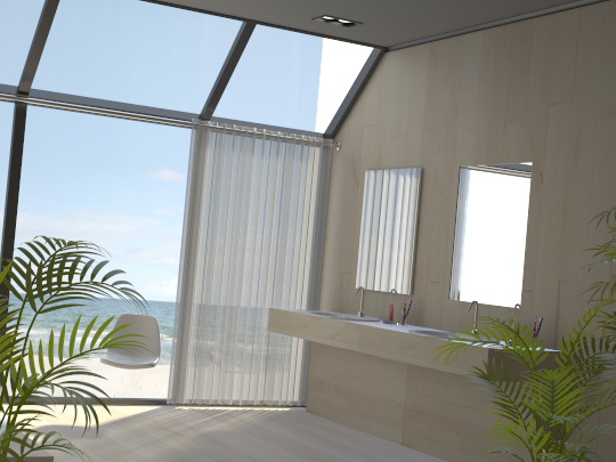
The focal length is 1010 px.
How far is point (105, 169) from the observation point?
56.6 ft

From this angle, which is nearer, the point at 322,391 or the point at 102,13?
the point at 322,391

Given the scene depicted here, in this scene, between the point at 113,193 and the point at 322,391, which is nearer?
the point at 322,391

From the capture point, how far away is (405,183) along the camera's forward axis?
711 cm

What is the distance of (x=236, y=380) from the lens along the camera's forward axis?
753cm

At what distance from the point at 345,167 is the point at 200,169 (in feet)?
3.84

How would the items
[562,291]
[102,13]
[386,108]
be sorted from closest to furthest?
[562,291] → [386,108] → [102,13]

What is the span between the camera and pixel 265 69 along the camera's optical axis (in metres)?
18.0

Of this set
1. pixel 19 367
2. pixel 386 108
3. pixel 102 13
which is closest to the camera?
pixel 19 367

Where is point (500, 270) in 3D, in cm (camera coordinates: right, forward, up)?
(116, 626, -24)

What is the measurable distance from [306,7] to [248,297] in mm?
2246

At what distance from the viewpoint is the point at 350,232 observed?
7.67 meters

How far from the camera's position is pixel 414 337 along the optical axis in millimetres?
6034

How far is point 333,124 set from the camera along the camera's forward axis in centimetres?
793

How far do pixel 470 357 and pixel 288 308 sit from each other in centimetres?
234

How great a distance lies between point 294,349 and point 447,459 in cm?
181

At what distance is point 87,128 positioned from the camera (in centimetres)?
1715

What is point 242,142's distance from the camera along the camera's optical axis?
7514 mm

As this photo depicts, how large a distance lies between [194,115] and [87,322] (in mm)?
10465

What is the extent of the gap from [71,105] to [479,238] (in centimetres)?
285

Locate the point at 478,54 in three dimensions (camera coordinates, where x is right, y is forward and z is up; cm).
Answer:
(109, 660, 113)

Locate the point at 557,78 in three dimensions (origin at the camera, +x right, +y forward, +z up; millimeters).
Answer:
(1432, 5987, 884)
